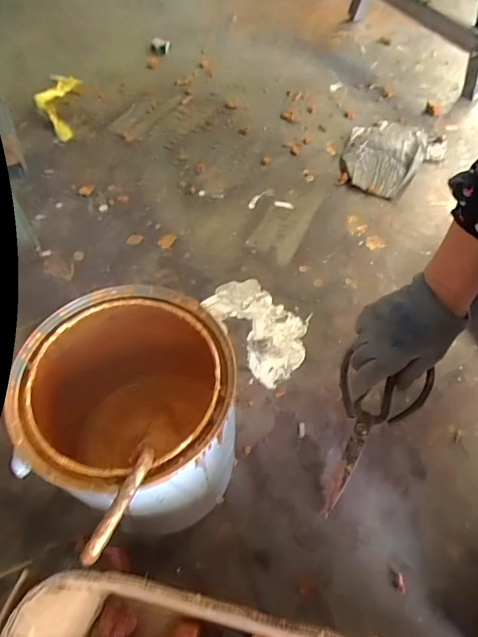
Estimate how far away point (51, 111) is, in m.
0.88
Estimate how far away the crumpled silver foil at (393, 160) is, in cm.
79.4
